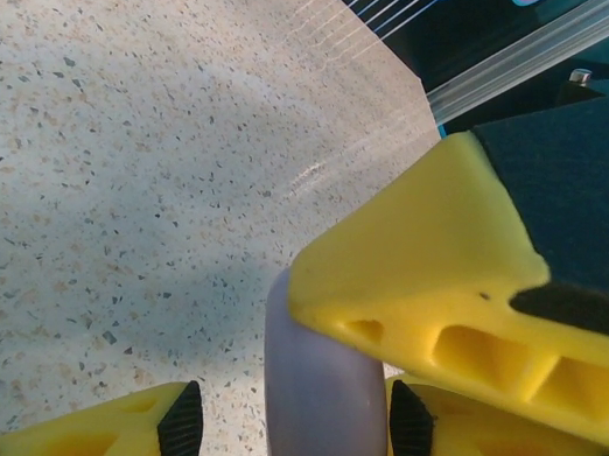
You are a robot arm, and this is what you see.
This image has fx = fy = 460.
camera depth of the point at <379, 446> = 71 mm.
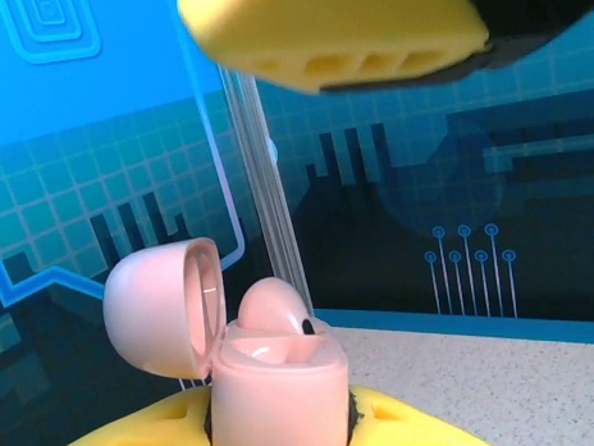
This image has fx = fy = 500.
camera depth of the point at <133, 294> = 71 mm.
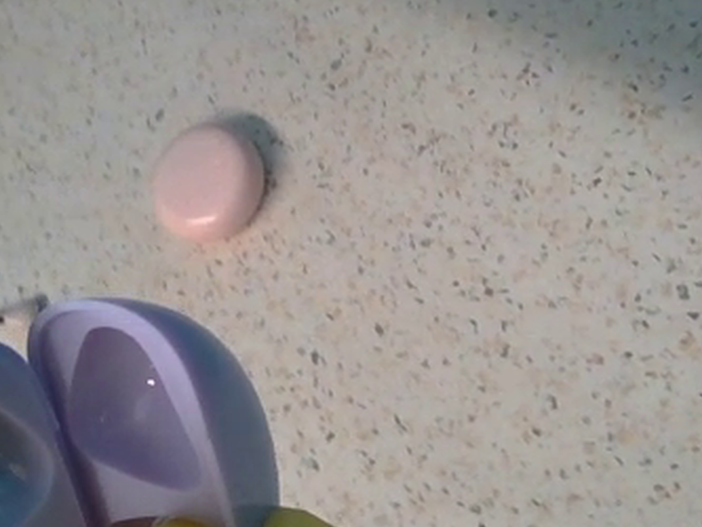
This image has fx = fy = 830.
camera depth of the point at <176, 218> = 324 mm.
